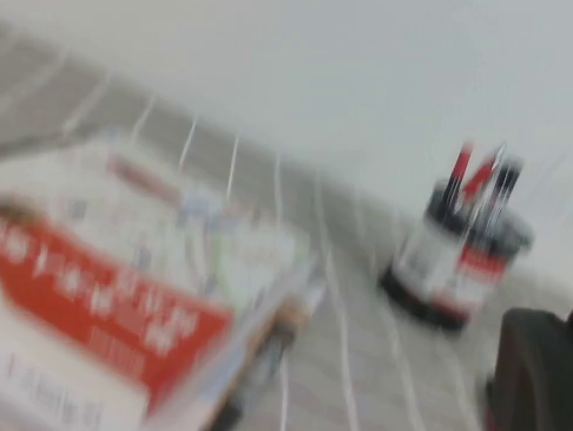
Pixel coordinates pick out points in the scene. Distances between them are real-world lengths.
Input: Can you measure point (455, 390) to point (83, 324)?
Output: About 29.3 cm
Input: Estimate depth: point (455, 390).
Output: About 51.4 cm
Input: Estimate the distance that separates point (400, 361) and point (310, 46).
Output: About 37.4 cm
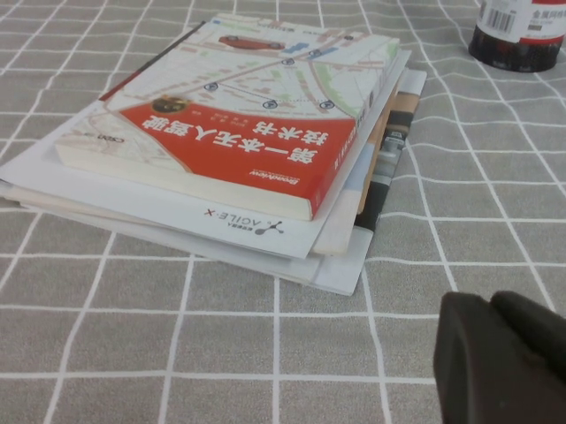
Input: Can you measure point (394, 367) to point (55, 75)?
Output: About 40.0 cm
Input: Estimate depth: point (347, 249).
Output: About 29.4 cm
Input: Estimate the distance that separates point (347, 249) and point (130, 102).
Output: About 19.9 cm
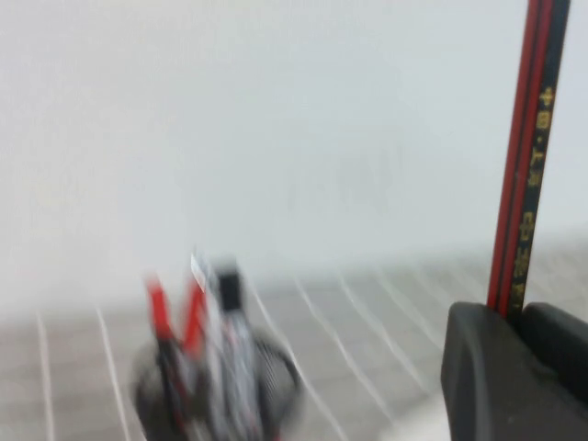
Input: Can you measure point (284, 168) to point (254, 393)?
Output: About 24.7 cm
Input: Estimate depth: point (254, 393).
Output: About 32.4 cm
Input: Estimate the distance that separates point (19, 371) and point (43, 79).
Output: About 23.5 cm
